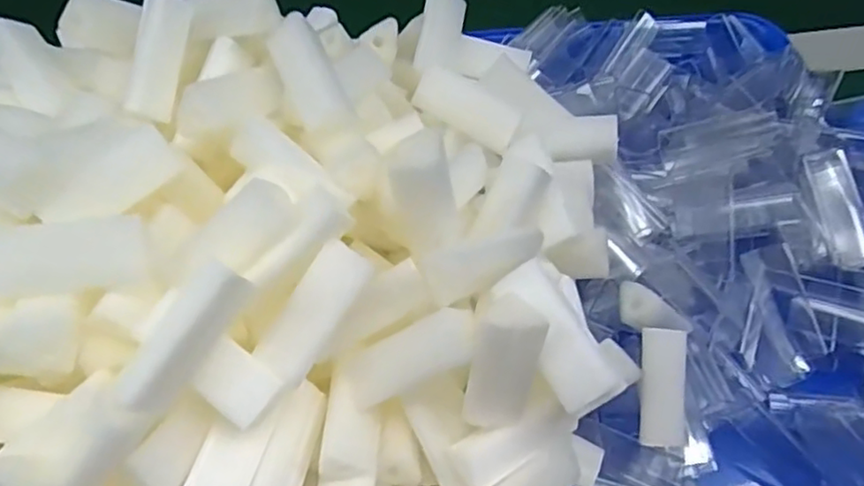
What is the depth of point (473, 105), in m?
0.279
